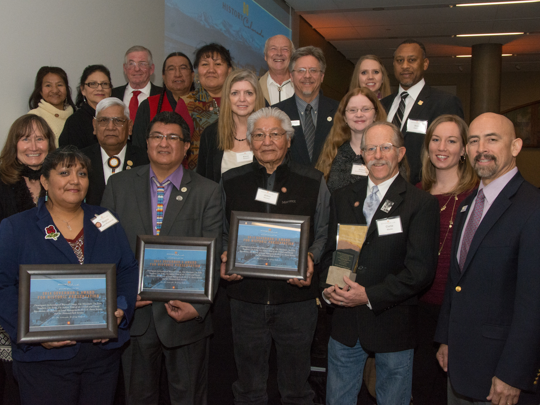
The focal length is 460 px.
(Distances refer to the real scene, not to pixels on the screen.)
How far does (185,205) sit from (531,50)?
14.2m

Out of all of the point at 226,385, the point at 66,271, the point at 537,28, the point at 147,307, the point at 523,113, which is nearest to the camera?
the point at 66,271

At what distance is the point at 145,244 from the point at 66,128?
5.77ft

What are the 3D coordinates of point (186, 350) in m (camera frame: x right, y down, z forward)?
(-0.49, 0.87, 2.71)

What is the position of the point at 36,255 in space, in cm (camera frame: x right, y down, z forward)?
(-116, 26, 229)

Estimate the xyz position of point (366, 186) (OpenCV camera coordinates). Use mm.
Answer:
(575, -96, 2743)

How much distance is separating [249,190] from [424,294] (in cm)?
124

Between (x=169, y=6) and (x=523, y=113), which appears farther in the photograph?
(x=523, y=113)

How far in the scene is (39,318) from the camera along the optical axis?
215 centimetres

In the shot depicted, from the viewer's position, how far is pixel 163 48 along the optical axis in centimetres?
589

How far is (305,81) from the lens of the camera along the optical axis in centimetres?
386

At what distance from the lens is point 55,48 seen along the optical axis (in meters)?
4.30

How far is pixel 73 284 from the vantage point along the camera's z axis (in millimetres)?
2201

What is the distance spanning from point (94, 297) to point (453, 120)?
2.45 m

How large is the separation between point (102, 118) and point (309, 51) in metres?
1.79

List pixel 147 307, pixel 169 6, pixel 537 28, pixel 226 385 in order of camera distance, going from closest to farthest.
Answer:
pixel 147 307 < pixel 226 385 < pixel 169 6 < pixel 537 28

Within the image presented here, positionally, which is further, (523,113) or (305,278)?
(523,113)

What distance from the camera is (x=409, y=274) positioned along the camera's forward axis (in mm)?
2486

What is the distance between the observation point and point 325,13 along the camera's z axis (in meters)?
10.3

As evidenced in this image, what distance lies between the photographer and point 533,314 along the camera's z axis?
1.95 m

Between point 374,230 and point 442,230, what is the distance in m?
0.53

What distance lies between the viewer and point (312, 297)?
2756 millimetres

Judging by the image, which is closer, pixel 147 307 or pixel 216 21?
pixel 147 307
